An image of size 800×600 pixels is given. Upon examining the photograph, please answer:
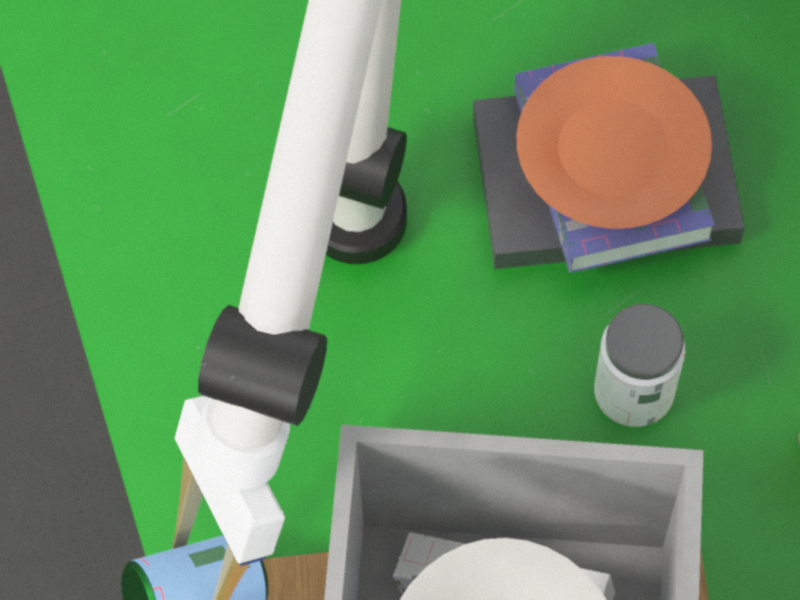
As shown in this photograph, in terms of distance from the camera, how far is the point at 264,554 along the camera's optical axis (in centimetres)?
192.9

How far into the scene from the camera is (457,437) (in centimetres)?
196.7

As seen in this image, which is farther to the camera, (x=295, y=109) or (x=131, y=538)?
(x=131, y=538)

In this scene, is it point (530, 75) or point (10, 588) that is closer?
point (530, 75)

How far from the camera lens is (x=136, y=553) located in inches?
124.07

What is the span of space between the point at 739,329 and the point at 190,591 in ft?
1.933

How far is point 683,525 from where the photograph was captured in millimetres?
1936

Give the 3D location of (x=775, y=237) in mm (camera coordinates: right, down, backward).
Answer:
(361, -60, -2283)

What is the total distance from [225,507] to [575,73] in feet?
1.972

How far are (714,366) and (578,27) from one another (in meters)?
0.386

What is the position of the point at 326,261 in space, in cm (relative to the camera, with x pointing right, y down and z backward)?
(-7.1, -3.7, -227.8)

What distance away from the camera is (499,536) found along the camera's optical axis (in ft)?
7.084

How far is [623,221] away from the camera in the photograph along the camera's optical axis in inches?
86.60

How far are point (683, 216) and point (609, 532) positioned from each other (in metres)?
0.310

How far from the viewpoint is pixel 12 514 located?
10.419ft

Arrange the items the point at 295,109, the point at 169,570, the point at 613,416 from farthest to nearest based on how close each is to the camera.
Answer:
the point at 613,416 → the point at 169,570 → the point at 295,109

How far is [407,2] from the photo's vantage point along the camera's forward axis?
2395 millimetres

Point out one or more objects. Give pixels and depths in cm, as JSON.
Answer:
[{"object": "jar", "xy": [639, 365], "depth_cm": 209.4}]
